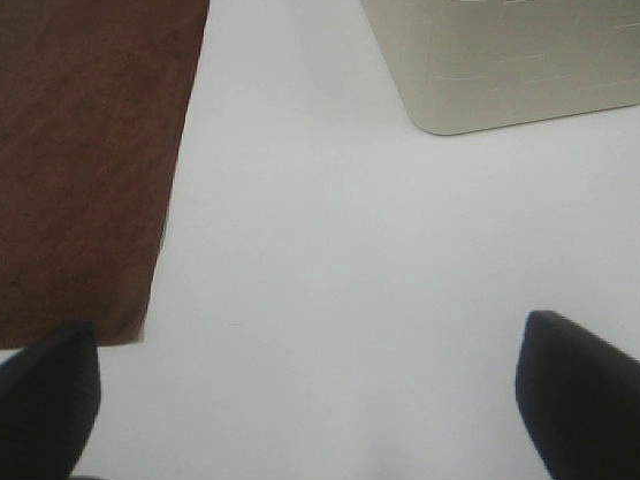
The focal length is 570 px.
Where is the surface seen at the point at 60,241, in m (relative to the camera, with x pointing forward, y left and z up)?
(0.426, 0.193, -0.001)

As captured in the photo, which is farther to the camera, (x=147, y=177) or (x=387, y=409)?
(x=147, y=177)

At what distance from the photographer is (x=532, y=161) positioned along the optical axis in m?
0.46

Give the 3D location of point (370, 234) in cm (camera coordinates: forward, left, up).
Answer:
(42.6, -3.7, 0.4)

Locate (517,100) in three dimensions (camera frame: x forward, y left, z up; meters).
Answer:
(0.458, -0.156, 0.111)

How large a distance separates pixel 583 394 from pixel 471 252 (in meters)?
0.32

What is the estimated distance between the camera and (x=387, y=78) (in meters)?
0.53

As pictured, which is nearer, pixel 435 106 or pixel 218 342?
pixel 218 342

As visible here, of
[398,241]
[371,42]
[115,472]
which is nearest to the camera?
[115,472]

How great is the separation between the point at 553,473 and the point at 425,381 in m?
0.25

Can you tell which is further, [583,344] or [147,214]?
[147,214]

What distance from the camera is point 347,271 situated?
0.41 meters

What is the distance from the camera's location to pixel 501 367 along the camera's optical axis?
36.6 centimetres

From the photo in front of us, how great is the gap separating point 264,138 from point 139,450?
261 mm

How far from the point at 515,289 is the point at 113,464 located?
0.899 feet

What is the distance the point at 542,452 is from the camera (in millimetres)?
115

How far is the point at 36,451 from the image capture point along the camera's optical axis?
9.6cm

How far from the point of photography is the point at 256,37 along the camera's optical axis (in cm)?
57.1

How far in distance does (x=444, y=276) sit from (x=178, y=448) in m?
0.20

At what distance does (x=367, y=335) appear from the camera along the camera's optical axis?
380 millimetres

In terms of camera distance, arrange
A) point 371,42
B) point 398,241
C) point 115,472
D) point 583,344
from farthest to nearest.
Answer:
point 371,42 > point 398,241 > point 115,472 > point 583,344

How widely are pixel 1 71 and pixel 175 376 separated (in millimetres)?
371

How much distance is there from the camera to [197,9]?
59.6 cm
